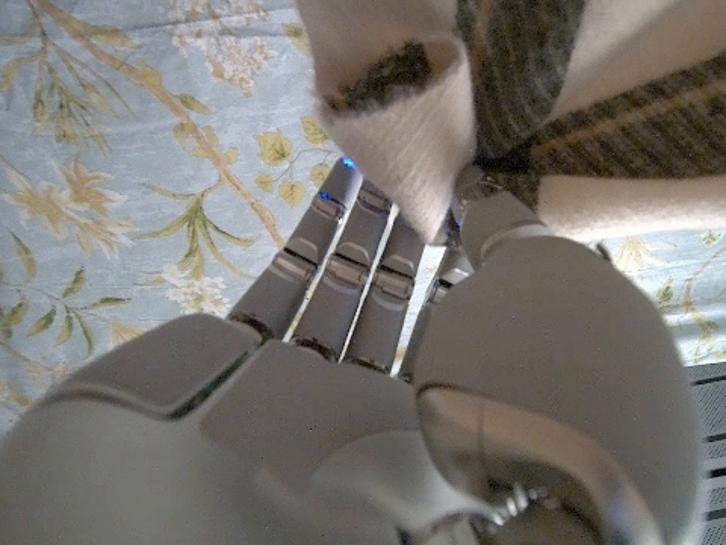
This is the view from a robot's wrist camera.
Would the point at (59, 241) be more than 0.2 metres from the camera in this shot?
yes
